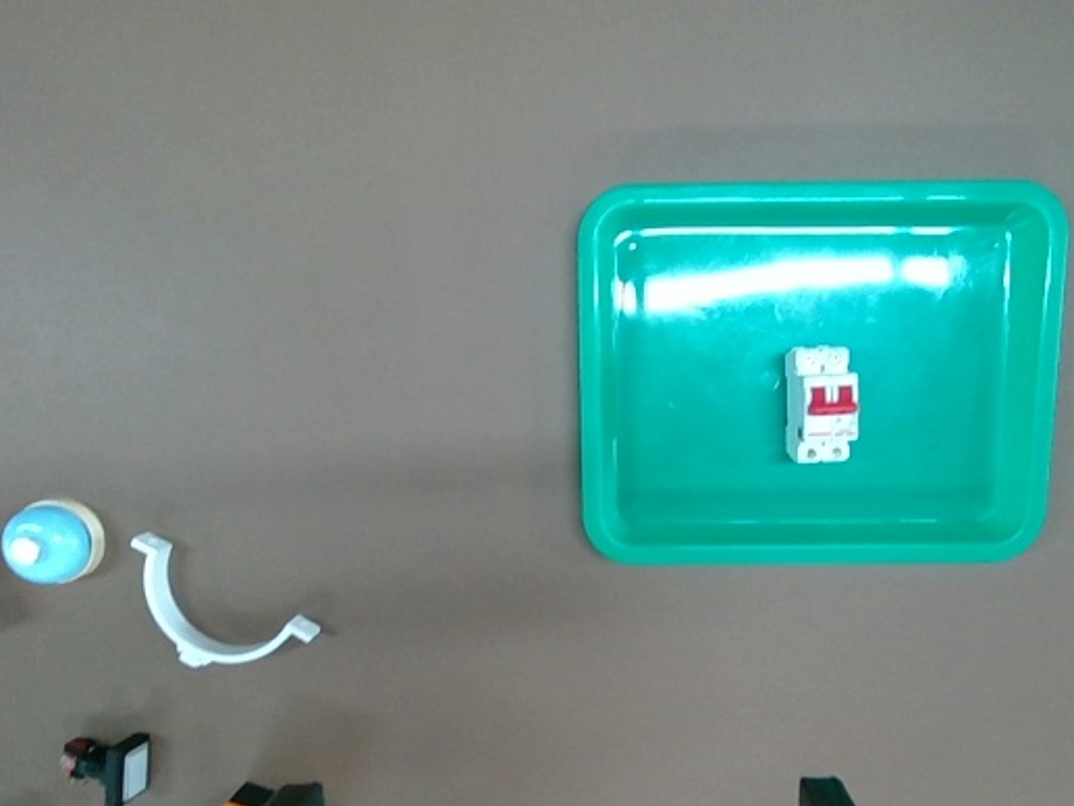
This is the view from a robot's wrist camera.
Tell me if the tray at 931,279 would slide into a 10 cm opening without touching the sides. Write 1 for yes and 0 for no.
0

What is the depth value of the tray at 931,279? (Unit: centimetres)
Estimated at 56.9 cm.

